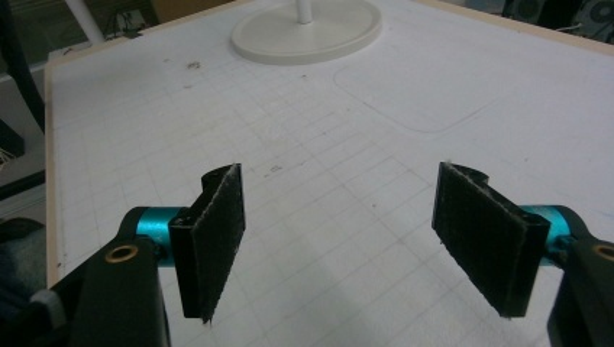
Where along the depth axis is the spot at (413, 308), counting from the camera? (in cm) 16.4 cm
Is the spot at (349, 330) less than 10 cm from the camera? no
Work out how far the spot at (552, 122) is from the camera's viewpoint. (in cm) 25.2 cm
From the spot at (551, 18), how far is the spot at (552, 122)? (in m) 1.442 m
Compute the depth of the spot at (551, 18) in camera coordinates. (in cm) 128.7 cm
